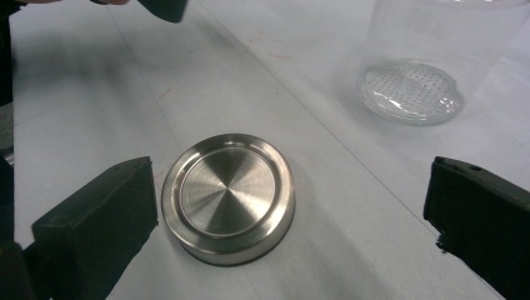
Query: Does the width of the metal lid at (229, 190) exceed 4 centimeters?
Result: yes
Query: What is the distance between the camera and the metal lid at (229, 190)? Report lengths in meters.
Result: 0.145 meters
